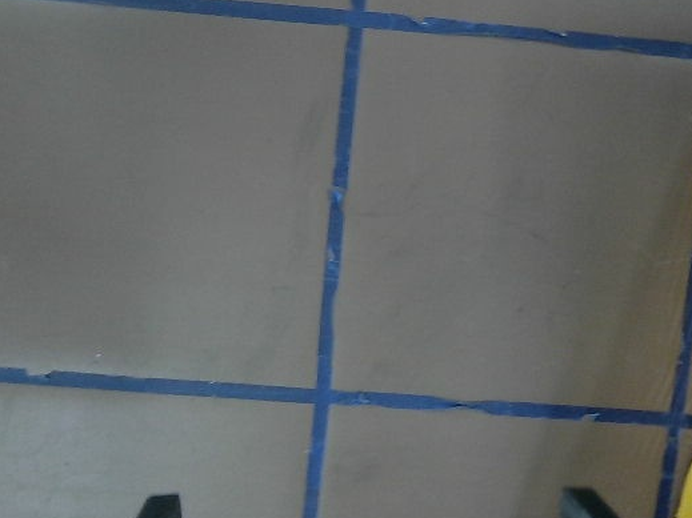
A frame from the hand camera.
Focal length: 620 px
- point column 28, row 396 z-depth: 0.387 metres
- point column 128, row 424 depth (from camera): 0.393 metres
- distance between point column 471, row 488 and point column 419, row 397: 0.072 metres
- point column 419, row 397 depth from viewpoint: 0.405 metres
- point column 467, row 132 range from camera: 0.396 metres
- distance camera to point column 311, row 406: 0.400 metres
